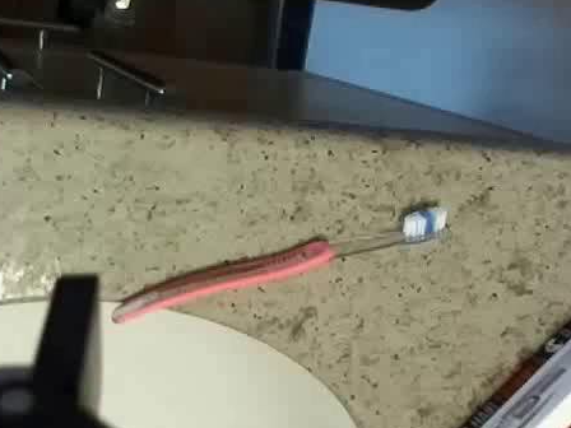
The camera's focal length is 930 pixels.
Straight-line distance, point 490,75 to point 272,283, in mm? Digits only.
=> 431
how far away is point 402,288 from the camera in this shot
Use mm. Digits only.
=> 555
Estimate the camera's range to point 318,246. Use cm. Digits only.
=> 51.6
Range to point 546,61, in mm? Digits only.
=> 812
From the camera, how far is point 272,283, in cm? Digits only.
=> 51.7
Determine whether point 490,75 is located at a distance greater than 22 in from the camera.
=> yes
